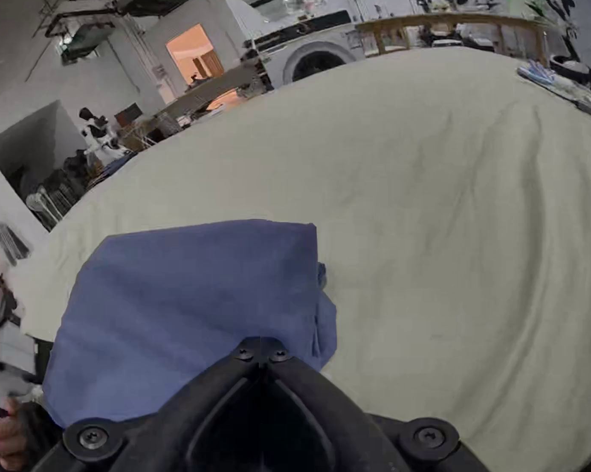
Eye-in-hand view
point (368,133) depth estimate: 0.9ft.
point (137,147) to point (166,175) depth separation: 11.1ft.
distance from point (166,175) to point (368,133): 1.4ft.
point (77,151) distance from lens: 10.0ft.
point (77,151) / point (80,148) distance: 1.8ft.
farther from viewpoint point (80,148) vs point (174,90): Point (174,90).
